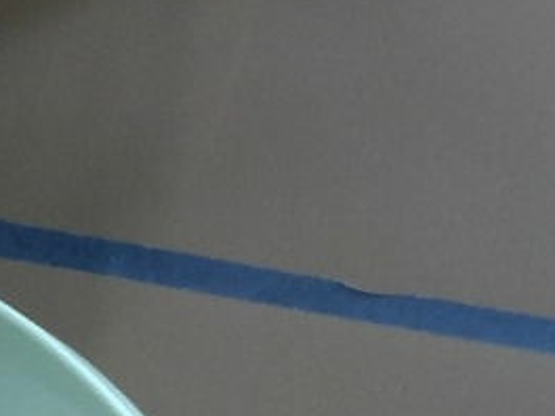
Q: Estimate how far from the lens the point at (228, 293) is.
A: 10.8 in.
Q: How far away from the viewer does the point at (387, 171) sit?
A: 11.1 in.
Q: What's the depth of the point at (505, 261) in this frame?
A: 11.1 in.
